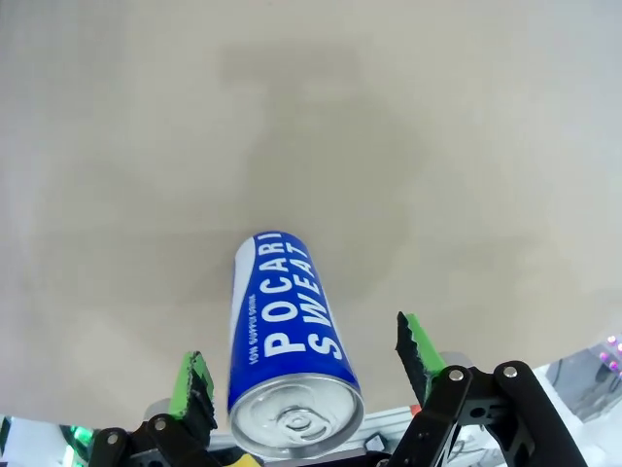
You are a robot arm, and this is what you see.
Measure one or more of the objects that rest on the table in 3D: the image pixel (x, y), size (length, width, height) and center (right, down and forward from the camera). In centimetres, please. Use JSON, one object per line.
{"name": "blue drink can", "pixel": [294, 390], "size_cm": [4.7, 4.5, 13.6], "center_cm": [-1.5, 4.0, 17.4]}

